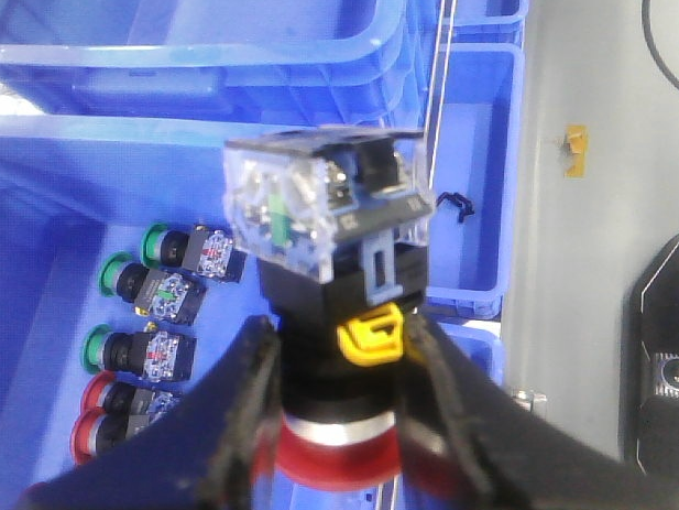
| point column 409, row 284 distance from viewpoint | 4.5 inches |
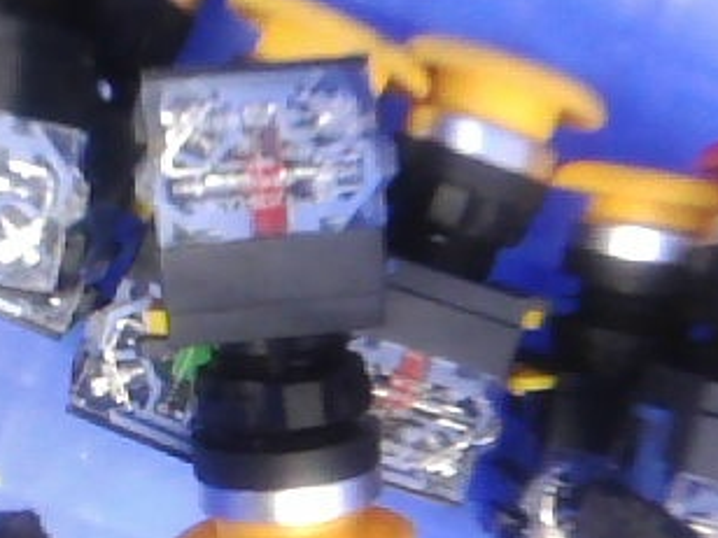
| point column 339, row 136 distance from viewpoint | 6.3 inches |
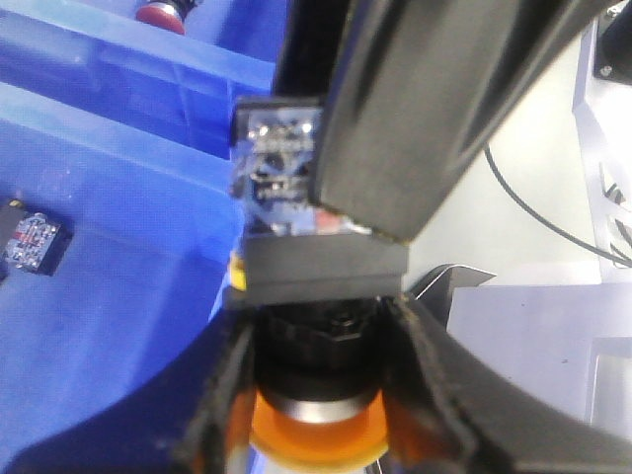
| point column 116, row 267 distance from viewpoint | 13.4 inches |
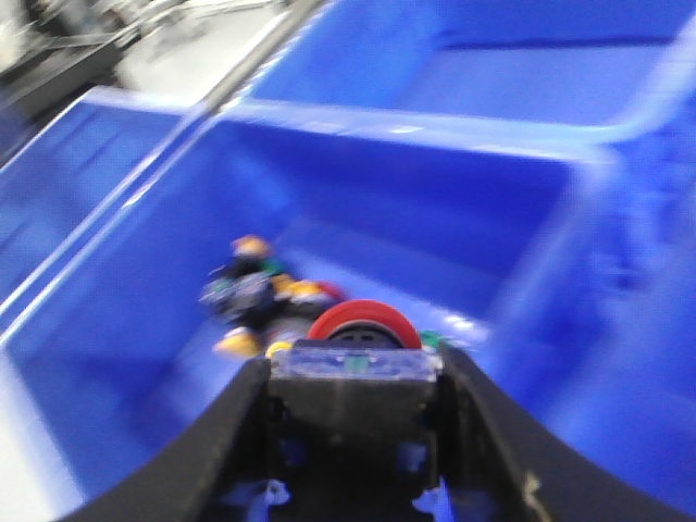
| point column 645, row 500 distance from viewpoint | 2.5 inches |
